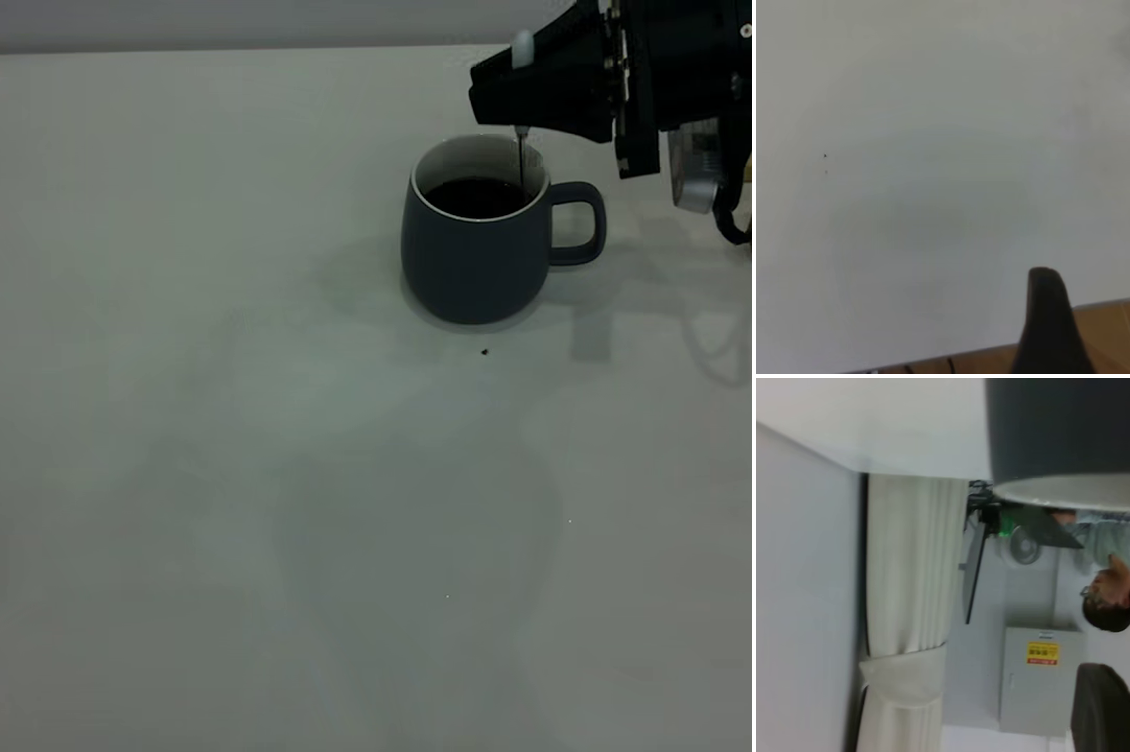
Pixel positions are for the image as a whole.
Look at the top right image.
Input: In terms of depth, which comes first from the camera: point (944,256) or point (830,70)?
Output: Point (944,256).
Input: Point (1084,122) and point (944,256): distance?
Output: 231 millimeters.
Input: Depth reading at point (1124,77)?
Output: 583 millimeters.
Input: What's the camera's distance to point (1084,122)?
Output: 556 millimeters.
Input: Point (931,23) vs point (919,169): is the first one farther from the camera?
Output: Yes.
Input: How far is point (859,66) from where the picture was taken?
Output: 605 millimeters.
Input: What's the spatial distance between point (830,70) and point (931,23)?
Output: 146 millimeters.
